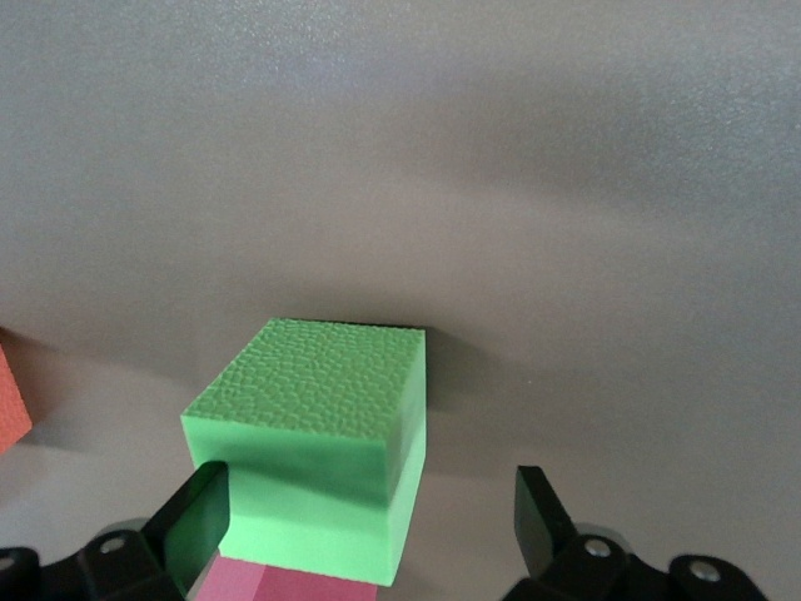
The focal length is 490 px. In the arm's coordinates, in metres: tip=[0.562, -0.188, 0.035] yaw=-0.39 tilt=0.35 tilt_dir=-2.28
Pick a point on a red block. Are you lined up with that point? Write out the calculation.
Red block: at (232, 581)
Spot straight below the gripper: (373, 489)
Offset right in the picture ~ -0.069 m
Offset up in the picture ~ -0.074 m
Picture right, in the arm's axes = (cos(yaw), sin(yaw)) = (cos(-0.39), sin(-0.39)) = (0.925, -0.380)
Picture up, in the arm's axes = (-sin(yaw), cos(yaw)) = (0.380, 0.925)
Move = offset right * picture right + offset up * picture up = -0.069 * (0.925, -0.380) + (-0.074) * (0.380, 0.925) = (-0.092, -0.042) m
Target = tip + move = (0.562, -0.188) + (-0.092, -0.042) = (0.470, -0.230) m
Length of the move = sqrt((-0.092)**2 + (-0.042)**2) = 0.101 m
Lined up (within 0.02 m)? 0.101 >= 0.02, so no
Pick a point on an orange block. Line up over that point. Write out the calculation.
Orange block: at (15, 420)
Spot straight below the gripper: (373, 489)
Offset right in the picture ~ -0.174 m
Offset up in the picture ~ -0.012 m (measured in the arm's xy plane; from this camera angle, the point appears above the landing spot)
Picture right, in the arm's axes = (cos(yaw), sin(yaw)) = (cos(-0.39), sin(-0.39)) = (0.925, -0.380)
Picture up, in the arm's axes = (-sin(yaw), cos(yaw)) = (0.380, 0.925)
Move = offset right * picture right + offset up * picture up = -0.174 * (0.925, -0.380) + (-0.012) * (0.380, 0.925) = (-0.166, 0.055) m
Target = tip + move = (0.562, -0.188) + (-0.166, 0.055) = (0.396, -0.133) m
Length of the move = sqrt((-0.166)**2 + 0.055**2) = 0.175 m
Lined up to begin with (within 0.02 m)? 0.175 >= 0.02, so no
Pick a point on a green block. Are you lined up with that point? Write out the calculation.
Green block: at (313, 418)
Spot straight below the gripper: (373, 489)
Offset right in the picture ~ -0.012 m
Offset up in the picture ~ 0.040 m
Picture right, in the arm's axes = (cos(yaw), sin(yaw)) = (cos(-0.39), sin(-0.39)) = (0.925, -0.380)
Picture up, in the arm's axes = (-sin(yaw), cos(yaw)) = (0.380, 0.925)
Move = offset right * picture right + offset up * picture up = -0.012 * (0.925, -0.380) + 0.040 * (0.380, 0.925) = (0.004, 0.042) m
Target = tip + move = (0.562, -0.188) + (0.004, 0.042) = (0.566, -0.146) m
Length of the move = sqrt(0.004**2 + 0.042**2) = 0.042 m
Lined up (within 0.02 m)? 0.042 >= 0.02, so no
